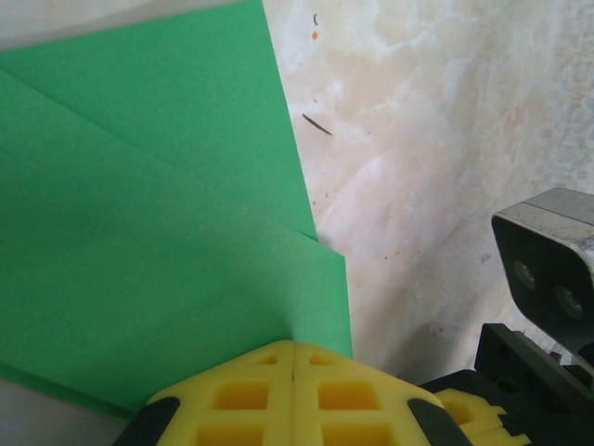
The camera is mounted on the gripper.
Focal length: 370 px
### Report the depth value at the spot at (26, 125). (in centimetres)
approx. 4.6 cm

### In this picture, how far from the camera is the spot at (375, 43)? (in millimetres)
approx. 91 mm

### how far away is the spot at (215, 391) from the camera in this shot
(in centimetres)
approx. 6.8 cm

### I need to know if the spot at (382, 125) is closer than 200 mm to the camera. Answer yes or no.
yes

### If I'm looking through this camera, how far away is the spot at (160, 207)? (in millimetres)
approx. 60 mm

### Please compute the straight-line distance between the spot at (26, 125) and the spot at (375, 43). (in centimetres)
approx. 7.8 cm

